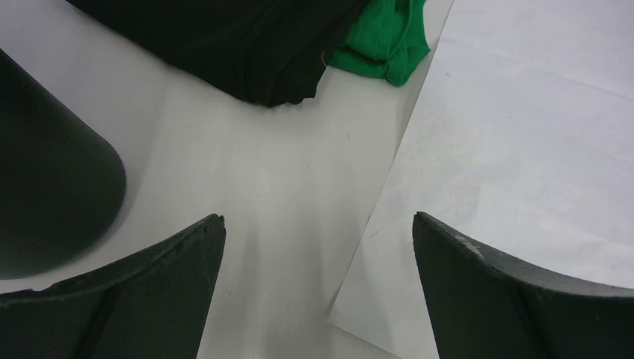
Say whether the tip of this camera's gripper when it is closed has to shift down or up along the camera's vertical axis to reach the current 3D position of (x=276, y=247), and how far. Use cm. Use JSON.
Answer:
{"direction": "down", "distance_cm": 2.2}

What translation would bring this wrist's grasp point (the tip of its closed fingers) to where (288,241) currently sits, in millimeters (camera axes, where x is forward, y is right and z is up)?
(46, -19, -18)

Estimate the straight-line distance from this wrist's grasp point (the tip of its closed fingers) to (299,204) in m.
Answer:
0.06

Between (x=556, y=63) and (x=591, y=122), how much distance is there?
2.48 inches

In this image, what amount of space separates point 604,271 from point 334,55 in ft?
0.76

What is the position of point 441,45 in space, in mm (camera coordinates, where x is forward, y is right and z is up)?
(280, 104, 118)

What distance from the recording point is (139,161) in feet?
0.71

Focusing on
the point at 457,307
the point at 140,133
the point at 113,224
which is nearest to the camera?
the point at 457,307

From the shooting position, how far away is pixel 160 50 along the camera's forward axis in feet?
0.82

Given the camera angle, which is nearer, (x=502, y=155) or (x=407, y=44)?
(x=502, y=155)

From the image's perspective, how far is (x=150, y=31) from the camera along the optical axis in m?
0.25

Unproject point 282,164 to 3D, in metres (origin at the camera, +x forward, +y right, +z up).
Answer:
(0.220, -0.027, 0.011)

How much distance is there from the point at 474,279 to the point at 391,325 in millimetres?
102

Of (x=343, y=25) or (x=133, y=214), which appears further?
(x=343, y=25)

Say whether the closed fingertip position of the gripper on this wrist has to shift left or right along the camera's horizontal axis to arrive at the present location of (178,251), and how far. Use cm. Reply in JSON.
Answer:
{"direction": "left", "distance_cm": 4.3}

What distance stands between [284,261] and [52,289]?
0.416 ft

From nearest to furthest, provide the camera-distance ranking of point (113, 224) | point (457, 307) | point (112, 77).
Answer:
point (457, 307)
point (113, 224)
point (112, 77)

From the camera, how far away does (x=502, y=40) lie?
0.942 feet

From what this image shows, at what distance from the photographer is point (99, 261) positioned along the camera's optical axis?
0.606ft

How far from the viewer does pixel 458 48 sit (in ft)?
0.92

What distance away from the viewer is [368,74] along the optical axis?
0.26 metres

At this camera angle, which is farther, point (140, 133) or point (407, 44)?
point (407, 44)

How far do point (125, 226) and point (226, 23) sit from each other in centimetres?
15.1

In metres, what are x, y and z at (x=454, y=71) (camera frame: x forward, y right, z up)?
(0.265, 0.109, 0.090)

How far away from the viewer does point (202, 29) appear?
9.12 inches

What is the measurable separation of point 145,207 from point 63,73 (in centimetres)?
14.1

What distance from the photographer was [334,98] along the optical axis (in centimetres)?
24.8
